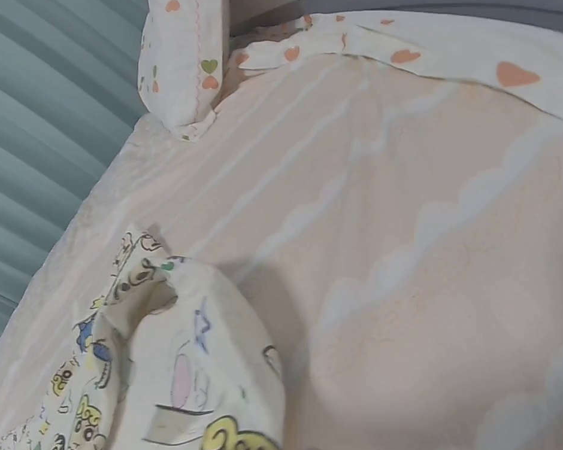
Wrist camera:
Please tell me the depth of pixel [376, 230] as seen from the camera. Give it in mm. 150
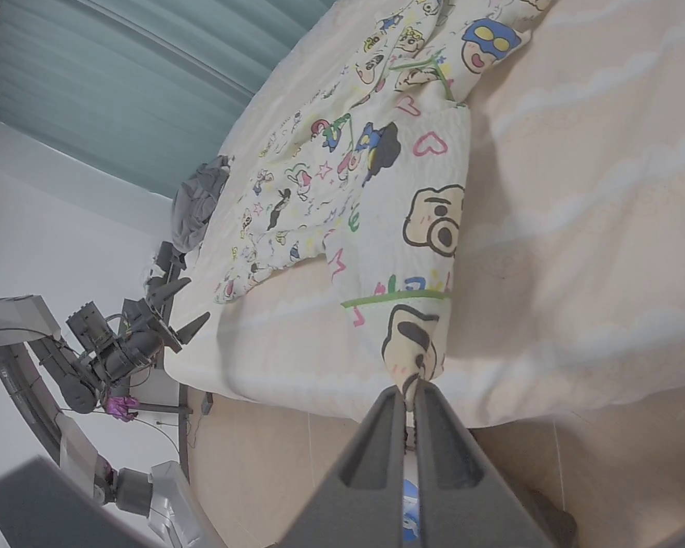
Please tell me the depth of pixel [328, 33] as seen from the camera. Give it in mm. 608
